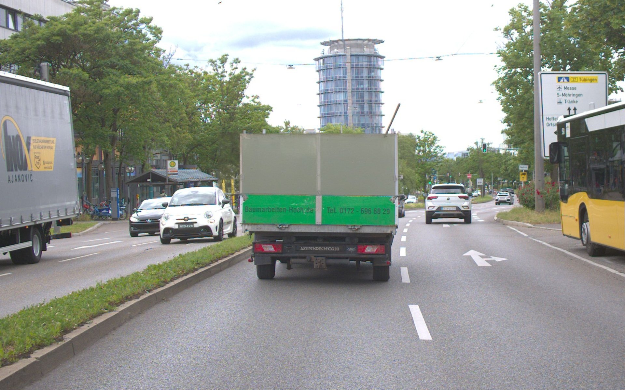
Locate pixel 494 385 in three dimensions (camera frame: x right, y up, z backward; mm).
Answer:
(1382, -1453, -8370)

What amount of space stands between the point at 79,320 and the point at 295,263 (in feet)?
20.4

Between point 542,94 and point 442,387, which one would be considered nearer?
point 442,387

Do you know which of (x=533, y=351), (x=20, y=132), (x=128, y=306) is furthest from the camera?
(x=20, y=132)

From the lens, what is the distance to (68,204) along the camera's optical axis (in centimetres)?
2410

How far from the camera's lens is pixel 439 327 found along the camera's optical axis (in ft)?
38.4

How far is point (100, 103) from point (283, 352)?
171ft

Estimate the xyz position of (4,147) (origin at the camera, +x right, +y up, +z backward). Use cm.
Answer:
(-554, 79, -2021)

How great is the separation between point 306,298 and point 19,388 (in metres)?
7.18

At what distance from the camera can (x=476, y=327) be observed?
11645 mm

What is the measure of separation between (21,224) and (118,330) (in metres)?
10.6

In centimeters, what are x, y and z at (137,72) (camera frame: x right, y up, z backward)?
(-989, 674, -6369)

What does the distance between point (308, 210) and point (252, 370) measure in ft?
19.6

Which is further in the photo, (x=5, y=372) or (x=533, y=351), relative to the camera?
(x=533, y=351)

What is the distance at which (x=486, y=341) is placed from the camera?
10.7 meters

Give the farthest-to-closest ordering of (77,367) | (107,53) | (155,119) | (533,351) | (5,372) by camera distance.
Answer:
(155,119), (107,53), (533,351), (77,367), (5,372)

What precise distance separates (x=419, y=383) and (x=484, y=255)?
15.0 m

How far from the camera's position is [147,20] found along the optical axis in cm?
6591

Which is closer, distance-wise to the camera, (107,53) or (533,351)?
(533,351)

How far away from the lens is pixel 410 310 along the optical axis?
13193 mm

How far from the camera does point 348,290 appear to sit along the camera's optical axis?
15360 mm

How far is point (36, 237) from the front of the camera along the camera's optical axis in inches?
878

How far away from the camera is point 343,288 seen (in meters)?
15.8
